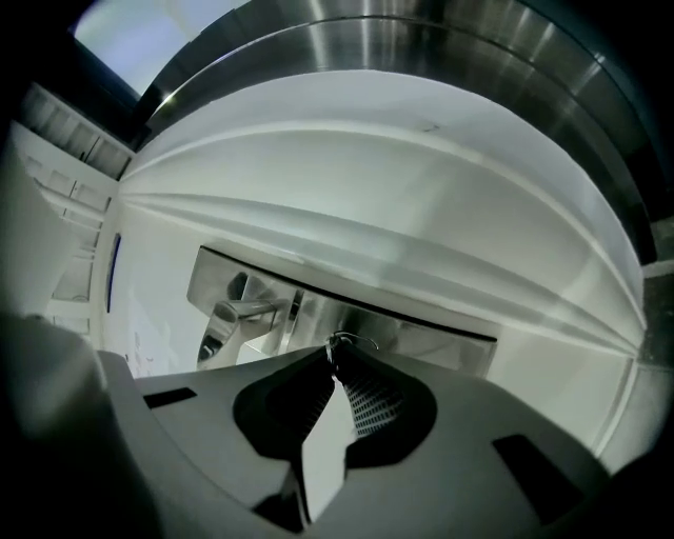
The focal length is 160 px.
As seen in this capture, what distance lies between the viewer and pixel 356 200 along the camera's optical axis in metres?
0.097

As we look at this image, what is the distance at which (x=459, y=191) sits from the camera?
8.0cm

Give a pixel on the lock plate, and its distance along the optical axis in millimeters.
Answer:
[432,328], 107 millimeters

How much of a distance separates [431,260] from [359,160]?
7.9 cm

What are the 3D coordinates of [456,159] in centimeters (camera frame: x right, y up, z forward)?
(7.7, 7.1, 7.8)

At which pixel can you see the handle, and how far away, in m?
(243, 311), 0.086 m

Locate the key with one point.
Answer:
(334, 354)

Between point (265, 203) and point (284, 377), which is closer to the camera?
point (284, 377)

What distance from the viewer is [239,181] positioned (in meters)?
0.116

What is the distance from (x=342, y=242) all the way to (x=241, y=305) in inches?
2.98

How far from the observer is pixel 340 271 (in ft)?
0.365

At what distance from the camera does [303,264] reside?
0.436 ft

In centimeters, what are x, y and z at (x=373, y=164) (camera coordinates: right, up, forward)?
(2.2, 6.6, 9.1)

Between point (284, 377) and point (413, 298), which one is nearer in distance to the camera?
point (284, 377)

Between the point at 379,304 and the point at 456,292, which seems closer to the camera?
the point at 456,292

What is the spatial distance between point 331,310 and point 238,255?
0.111 m

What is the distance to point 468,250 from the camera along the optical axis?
0.084m

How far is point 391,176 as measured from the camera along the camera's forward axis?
0.292 feet

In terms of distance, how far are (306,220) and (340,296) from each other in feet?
0.208

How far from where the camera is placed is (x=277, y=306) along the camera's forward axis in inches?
4.79
